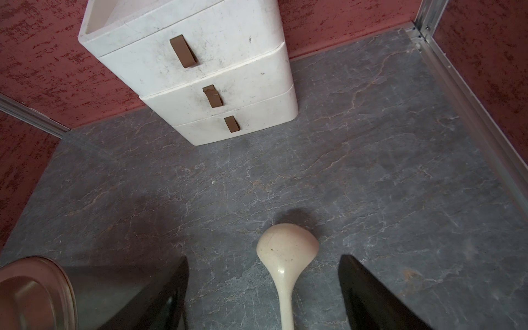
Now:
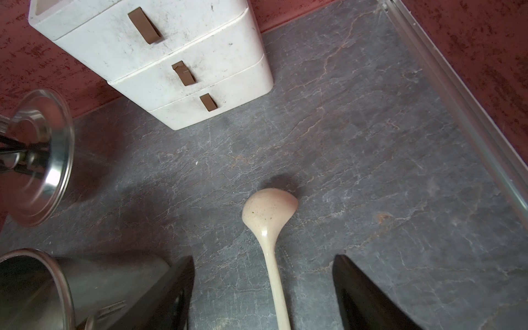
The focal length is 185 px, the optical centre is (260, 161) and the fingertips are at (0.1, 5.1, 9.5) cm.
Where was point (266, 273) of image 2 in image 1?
[276, 316]
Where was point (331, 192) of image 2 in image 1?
[352, 237]
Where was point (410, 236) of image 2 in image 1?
[442, 302]
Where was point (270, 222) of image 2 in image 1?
[290, 264]
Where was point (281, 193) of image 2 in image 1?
[302, 231]
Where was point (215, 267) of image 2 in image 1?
[221, 298]
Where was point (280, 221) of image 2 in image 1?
[301, 264]
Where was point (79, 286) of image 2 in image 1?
[80, 305]
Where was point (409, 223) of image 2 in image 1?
[441, 287]
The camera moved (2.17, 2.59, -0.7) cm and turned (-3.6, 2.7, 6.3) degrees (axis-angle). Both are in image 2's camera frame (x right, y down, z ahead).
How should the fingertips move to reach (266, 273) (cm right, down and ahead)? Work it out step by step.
In image 1: (276, 316)
Lens distortion: small, but non-square pixels can throw off triangulation
Estimated depth ≈ 28.7 cm
Right of the camera ≈ 0.9 cm
Down from the camera ≈ 16.2 cm
From the fingertips = (right, down, depth) − fingertips = (0.9, 16.2, 28.7) − (0.1, 5.1, 9.5) = (0.8, 11.1, 19.2) cm
Between the fingers? no
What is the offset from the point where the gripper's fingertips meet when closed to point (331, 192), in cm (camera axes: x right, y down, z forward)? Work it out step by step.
In image 1: (352, 237)
Lens distortion: small, but non-square pixels can throw off triangulation
Estimated depth ≈ 29.6 cm
Right of the camera ≈ 11.3 cm
Down from the camera ≈ 4.7 cm
From the fingertips = (right, down, depth) − fingertips = (11.3, 4.7, 29.6) − (0.1, 5.1, 9.5) = (11.2, -0.4, 20.1) cm
Between the fingers? no
